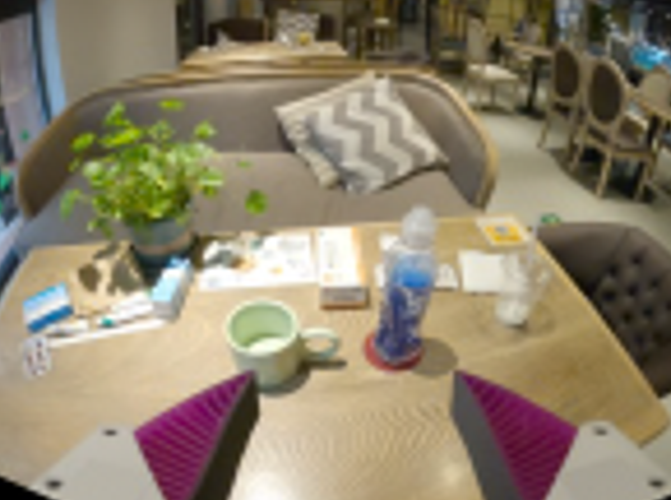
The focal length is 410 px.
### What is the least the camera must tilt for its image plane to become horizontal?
52 deg.

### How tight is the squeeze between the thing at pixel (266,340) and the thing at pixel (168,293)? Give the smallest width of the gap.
5 in.

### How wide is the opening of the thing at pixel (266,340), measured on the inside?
4 in.

